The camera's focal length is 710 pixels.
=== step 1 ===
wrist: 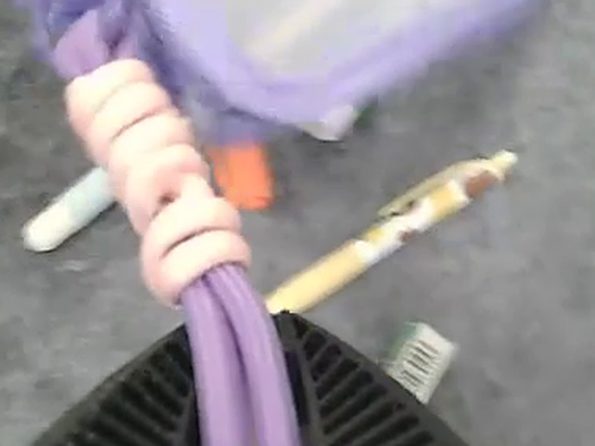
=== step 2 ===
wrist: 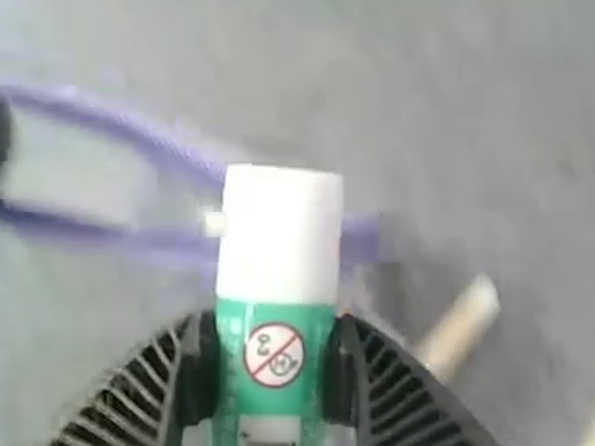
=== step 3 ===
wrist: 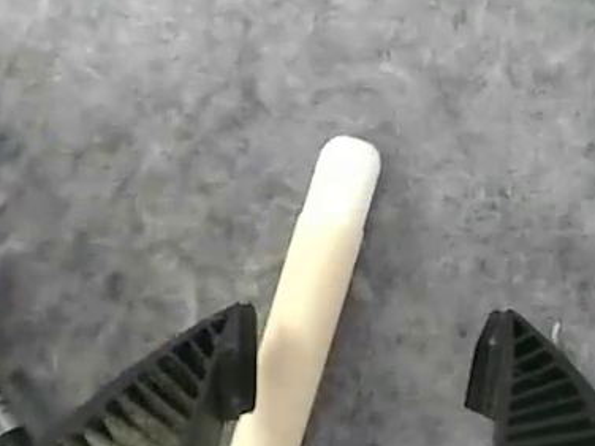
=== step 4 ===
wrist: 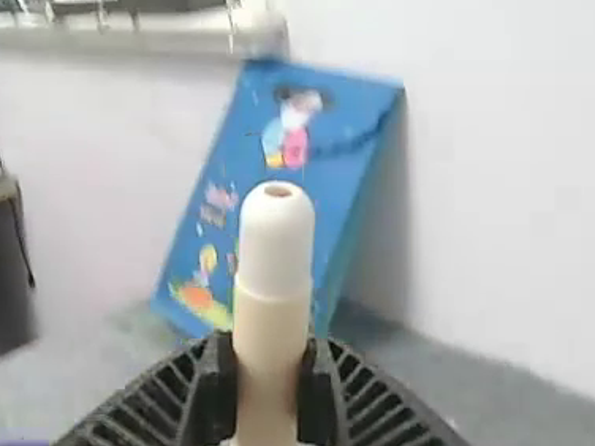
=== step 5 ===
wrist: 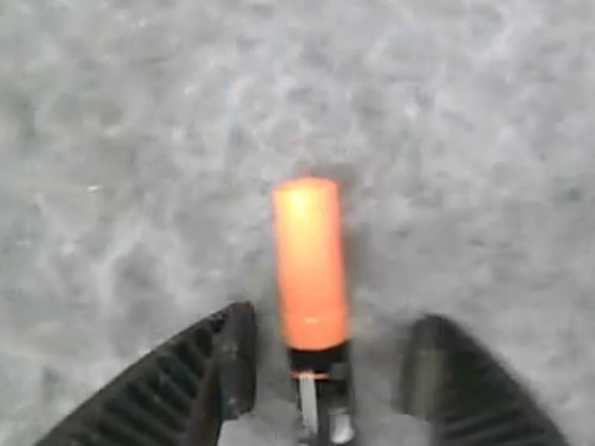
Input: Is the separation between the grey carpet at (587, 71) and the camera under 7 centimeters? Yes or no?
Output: no
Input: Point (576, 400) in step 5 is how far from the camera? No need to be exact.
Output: The camera is 13 centimeters from point (576, 400) in step 5.
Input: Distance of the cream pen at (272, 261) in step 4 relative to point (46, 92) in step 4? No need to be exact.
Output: Straight line: 105 centimeters.
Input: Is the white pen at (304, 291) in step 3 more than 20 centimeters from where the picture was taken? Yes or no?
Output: no
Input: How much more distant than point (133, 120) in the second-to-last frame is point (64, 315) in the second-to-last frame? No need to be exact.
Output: by 36 centimeters
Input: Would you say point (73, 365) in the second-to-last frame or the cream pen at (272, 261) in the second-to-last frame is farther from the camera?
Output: Point (73, 365) in the second-to-last frame is further.
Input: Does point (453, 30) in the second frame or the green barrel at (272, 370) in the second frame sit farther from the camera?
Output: Point (453, 30) in the second frame.
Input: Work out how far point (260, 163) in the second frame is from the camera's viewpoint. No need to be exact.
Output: The camera is 43 centimeters from point (260, 163) in the second frame.
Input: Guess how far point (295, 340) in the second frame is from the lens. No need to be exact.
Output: 12 centimeters.
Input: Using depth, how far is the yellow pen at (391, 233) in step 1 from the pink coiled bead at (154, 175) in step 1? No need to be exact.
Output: That's roughly 16 centimeters.
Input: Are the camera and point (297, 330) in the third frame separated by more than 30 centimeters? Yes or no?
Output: no
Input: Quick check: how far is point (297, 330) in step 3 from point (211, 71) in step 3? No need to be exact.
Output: That's roughly 5 centimeters.
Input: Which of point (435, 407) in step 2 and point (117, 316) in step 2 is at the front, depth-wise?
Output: point (435, 407) in step 2
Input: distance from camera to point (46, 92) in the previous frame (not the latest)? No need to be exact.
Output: Approximately 107 centimeters.
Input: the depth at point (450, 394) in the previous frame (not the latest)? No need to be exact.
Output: Roughly 56 centimeters.
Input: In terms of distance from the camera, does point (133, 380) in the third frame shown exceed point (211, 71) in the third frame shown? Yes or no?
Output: no
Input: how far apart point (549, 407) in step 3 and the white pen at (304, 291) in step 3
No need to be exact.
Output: The distance is about 5 centimeters.
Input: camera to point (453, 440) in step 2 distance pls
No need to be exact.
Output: About 9 centimeters.
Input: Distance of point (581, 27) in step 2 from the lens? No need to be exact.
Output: Close to 46 centimeters.
